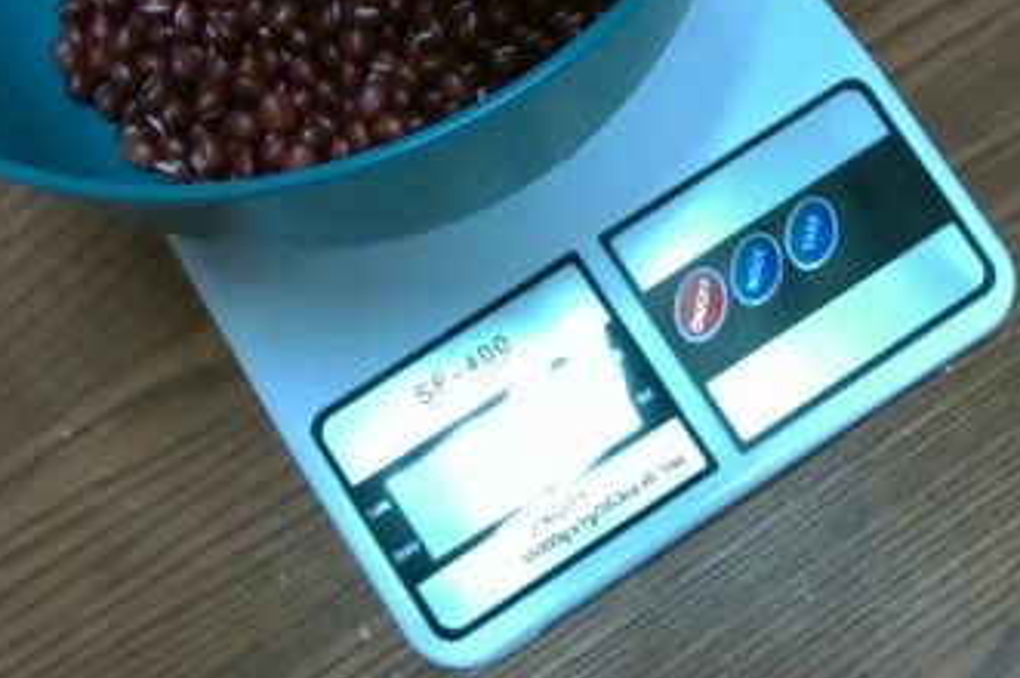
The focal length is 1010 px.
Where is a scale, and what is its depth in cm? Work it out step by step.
Position in the image: (546, 374)
Edges: (302, 471), (899, 95)
Span in the image = √((899 − 302)² + (471 − 95)²) = 706 px
Physical span ≈ 15.2 cm
Depth = focal length × physical span ÷ span in the image = 1010 × 15.2 ÷ 706 = 21.7 cm
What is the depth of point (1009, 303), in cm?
21.4
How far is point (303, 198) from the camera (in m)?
0.139
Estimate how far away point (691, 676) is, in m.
0.216
